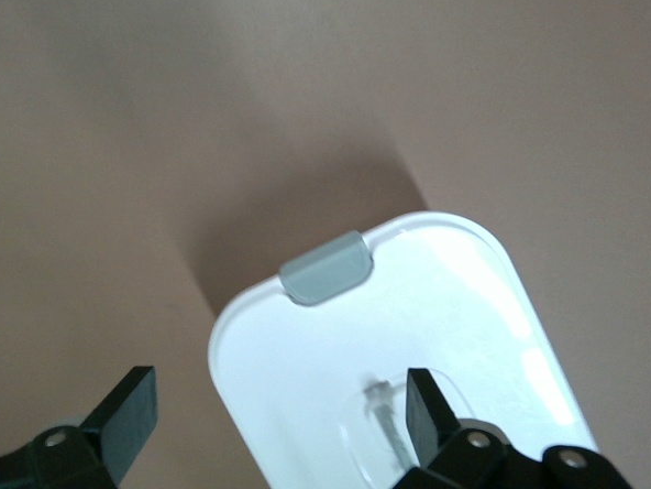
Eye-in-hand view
TCP centering move for the clip @ x=327, y=269 (centimeters; positive means right and up):
(+2.3, +2.3)
left or right from the gripper to the lid @ x=448, y=291:
right
TCP approach offset of the clip @ x=327, y=269 (centimeters):
13.6
the lid @ x=448, y=291 approach-axis distance ahead of gripper (centimeters):
13.8
wrist image vertical delta from the tool axis to the lid @ x=448, y=291 (centimeters; count up as positive):
+0.6
